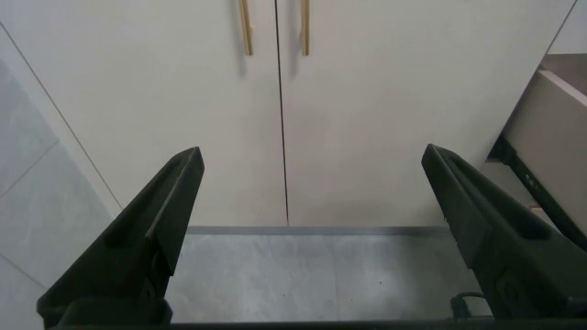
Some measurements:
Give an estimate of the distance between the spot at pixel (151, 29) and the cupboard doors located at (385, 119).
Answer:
approximately 370 millimetres
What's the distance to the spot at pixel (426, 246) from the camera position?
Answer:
approximately 802 millimetres
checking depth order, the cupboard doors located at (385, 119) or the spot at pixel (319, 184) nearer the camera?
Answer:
the cupboard doors located at (385, 119)
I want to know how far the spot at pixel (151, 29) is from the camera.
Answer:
approximately 401 millimetres
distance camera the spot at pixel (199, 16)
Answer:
approximately 389 millimetres
